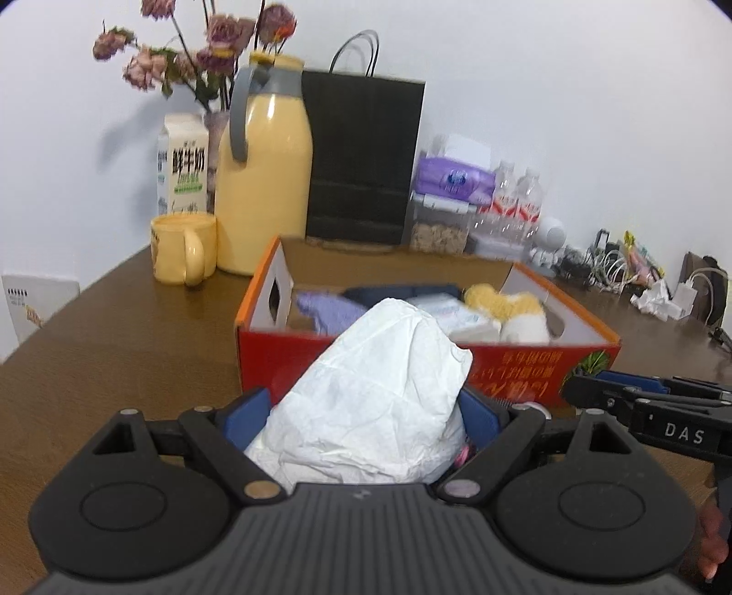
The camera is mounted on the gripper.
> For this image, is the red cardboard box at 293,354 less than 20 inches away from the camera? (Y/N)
Y.
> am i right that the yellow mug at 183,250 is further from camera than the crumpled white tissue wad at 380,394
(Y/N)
Y.
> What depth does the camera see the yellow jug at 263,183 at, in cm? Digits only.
41.2
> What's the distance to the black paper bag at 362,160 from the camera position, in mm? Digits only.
544
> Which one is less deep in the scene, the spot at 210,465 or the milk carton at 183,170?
spot at 210,465
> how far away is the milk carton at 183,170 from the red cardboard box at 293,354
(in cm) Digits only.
42.9
